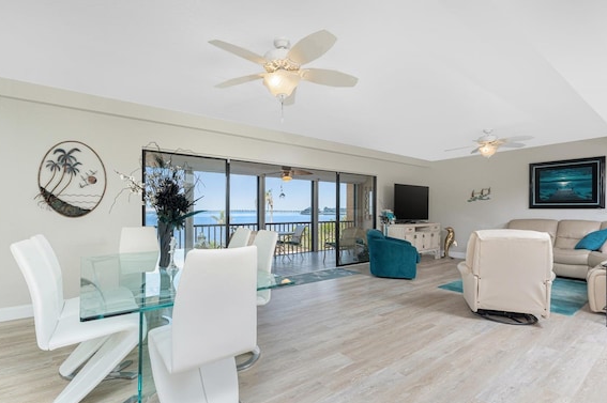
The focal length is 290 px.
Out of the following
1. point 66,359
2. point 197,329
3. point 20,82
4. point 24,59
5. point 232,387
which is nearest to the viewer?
point 197,329

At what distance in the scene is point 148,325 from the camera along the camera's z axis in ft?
8.62

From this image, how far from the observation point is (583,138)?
5643 mm

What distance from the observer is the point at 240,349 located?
152cm

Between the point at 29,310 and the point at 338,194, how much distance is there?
5.23 meters

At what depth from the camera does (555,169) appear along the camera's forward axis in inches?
240

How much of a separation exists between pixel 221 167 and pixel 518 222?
6105mm

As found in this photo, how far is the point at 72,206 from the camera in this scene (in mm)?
3345

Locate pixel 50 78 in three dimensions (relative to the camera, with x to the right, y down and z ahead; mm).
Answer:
(-2610, -1265, 2976)

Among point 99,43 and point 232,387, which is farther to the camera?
point 99,43

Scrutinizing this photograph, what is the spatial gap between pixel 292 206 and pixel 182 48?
18.7 ft

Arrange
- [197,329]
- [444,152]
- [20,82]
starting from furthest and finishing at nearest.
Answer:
[444,152]
[20,82]
[197,329]

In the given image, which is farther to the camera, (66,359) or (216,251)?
(66,359)

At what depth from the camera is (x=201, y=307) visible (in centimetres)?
137

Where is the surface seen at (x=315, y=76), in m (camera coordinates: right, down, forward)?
(0.09, -1.00, 2.40)

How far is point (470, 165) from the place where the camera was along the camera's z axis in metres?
7.34

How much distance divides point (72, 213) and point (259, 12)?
310 centimetres

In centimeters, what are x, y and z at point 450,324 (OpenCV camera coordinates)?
(153, 130, 312)

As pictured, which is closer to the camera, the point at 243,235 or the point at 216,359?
the point at 216,359

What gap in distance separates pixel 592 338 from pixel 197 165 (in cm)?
492

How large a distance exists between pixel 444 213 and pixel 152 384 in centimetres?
751

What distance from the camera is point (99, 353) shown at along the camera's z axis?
184 centimetres

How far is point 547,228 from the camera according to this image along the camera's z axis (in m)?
5.88
